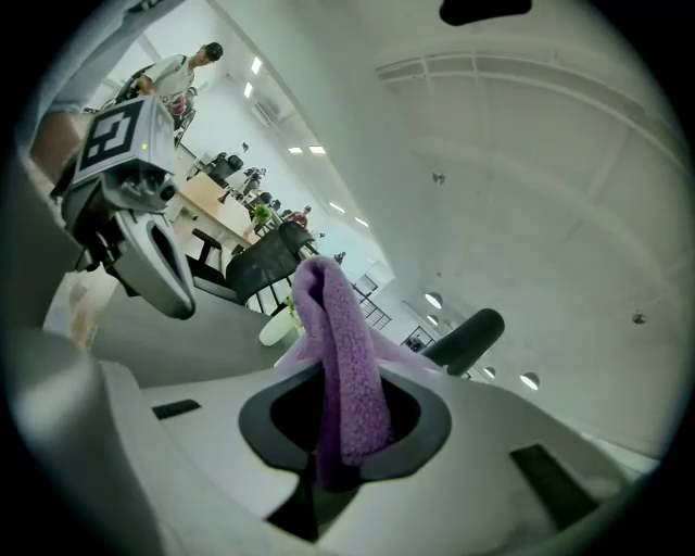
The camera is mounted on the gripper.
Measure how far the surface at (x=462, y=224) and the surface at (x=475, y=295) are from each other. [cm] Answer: ~226.9 cm
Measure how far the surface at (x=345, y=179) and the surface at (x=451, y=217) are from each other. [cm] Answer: ~202.4 cm
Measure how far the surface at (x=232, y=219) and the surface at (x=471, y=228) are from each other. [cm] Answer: ~347.3 cm
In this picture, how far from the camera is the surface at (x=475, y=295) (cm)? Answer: ~369.1 cm
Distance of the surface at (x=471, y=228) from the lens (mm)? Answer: ~2473 mm
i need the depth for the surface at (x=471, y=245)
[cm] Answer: ~273.1 cm
